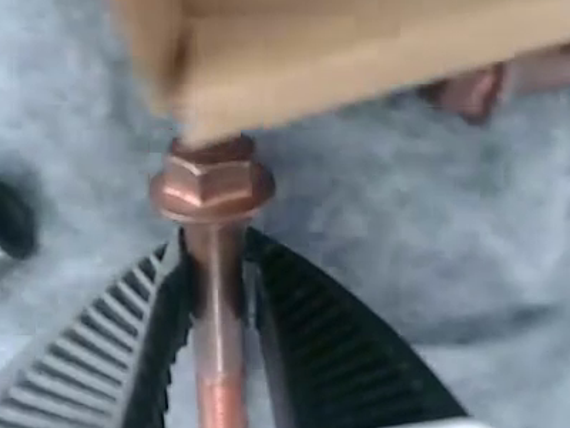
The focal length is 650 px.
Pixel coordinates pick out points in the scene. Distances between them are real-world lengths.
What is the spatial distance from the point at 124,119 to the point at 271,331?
0.159ft

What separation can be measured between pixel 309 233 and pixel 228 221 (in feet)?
0.099

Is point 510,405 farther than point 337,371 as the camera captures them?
Yes

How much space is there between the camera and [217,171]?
0.100 metres

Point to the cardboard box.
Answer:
(278, 62)

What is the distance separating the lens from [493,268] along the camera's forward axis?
0.451 ft

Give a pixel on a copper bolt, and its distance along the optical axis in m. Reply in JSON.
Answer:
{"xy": [211, 183], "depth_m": 0.100}

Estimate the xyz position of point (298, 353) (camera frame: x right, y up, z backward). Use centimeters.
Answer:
(0.2, -1.9, -9.2)

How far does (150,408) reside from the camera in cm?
9.0

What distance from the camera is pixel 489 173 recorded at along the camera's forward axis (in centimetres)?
12.7

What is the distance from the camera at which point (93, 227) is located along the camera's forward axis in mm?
127

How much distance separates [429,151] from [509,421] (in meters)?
0.072

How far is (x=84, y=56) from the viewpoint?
11.1 cm

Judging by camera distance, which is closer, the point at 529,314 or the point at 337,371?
the point at 337,371

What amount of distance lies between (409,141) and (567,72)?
0.095ft

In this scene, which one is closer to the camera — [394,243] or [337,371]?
[337,371]

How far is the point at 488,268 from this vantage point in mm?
137

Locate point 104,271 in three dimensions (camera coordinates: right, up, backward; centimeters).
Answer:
(-3.7, -1.2, -13.1)

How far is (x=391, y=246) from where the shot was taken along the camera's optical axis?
13.4cm
